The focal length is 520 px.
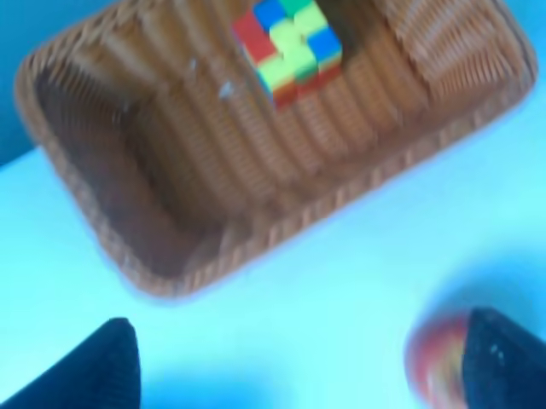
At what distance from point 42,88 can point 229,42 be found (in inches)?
5.82

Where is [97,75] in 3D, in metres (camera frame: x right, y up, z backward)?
(-0.125, 0.091, -0.375)

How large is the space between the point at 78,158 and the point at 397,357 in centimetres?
27.1

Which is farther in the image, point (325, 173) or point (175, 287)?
point (325, 173)

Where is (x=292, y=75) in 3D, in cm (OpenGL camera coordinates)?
(1.4, 9.1, -37.5)

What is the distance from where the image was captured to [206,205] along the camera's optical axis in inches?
16.12

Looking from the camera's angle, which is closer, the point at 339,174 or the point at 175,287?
the point at 175,287

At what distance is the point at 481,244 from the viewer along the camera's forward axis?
0.41 metres

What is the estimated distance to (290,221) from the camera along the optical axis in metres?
0.31

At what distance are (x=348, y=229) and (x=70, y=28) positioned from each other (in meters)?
0.24

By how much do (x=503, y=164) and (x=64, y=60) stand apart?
0.33 m

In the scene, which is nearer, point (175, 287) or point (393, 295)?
point (175, 287)

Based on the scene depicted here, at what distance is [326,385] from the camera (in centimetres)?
39.6

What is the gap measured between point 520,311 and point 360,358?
12.7 centimetres

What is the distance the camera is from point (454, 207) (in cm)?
40.9

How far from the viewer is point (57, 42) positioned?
1.114ft

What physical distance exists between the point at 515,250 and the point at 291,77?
0.712ft

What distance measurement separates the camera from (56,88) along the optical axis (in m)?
0.35

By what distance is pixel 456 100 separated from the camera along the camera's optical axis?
376 millimetres

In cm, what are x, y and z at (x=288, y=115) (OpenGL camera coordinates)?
(1.3, 7.0, -41.8)

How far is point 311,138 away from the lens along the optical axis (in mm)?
415
